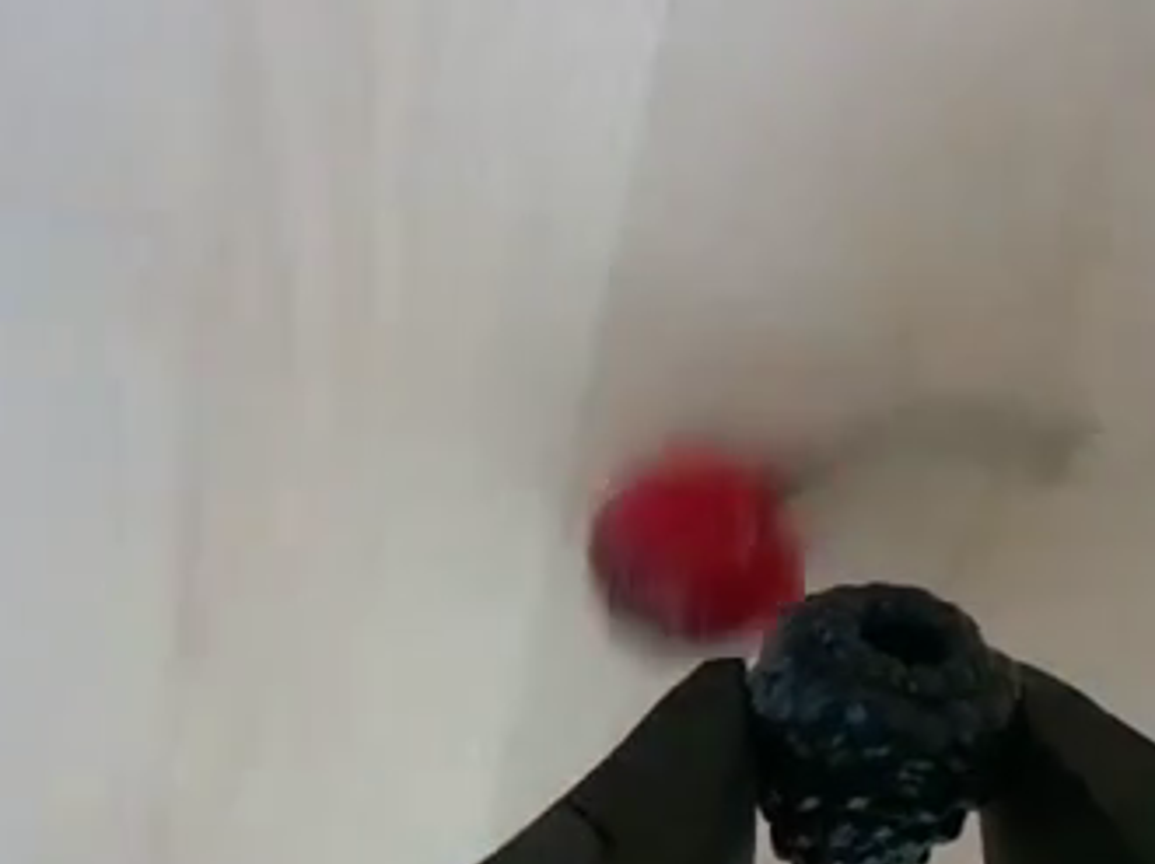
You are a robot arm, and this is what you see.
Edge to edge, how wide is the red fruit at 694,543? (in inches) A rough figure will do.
That'd be about 1 inch.
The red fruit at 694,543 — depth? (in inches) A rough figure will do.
It's 5 inches away.
